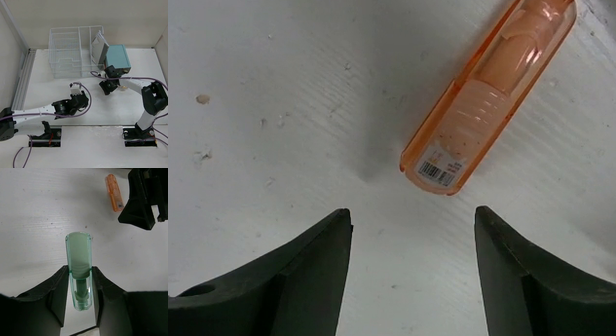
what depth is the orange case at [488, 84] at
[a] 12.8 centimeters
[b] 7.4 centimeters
a
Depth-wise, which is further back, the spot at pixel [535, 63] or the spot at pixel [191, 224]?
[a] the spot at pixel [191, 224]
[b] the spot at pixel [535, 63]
a
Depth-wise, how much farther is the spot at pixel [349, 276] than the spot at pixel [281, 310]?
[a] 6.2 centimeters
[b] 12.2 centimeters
b
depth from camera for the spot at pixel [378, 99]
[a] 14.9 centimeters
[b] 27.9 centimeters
a
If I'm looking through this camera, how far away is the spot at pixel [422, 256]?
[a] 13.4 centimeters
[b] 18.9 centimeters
b
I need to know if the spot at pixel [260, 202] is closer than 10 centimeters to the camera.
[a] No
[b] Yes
a
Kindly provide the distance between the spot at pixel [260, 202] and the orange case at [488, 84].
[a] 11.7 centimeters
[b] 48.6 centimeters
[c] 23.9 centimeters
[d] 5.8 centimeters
a
